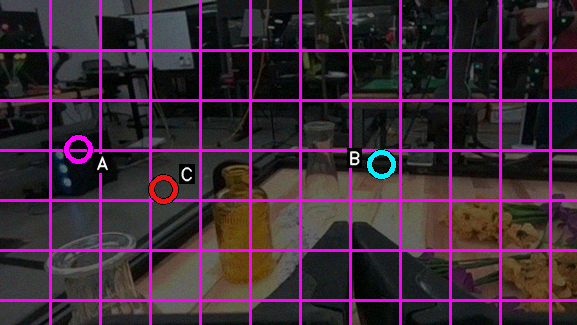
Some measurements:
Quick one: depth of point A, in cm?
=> 324.7cm
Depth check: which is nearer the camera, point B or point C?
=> point B
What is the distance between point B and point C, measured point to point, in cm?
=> 289.2cm
